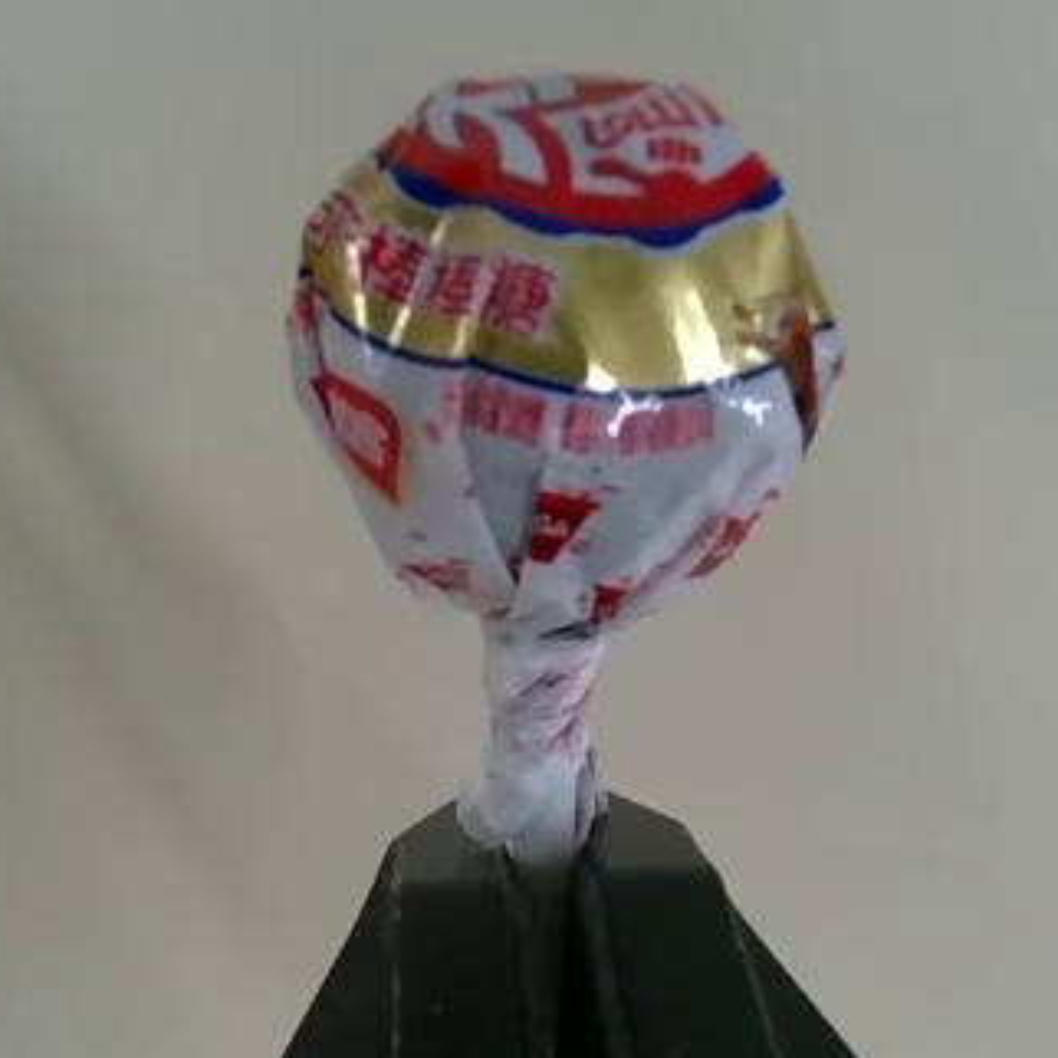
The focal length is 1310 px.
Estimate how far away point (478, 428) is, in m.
0.07
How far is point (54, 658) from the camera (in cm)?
15.4
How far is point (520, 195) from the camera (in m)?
0.07
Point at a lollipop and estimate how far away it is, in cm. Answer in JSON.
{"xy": [563, 353], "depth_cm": 7.1}
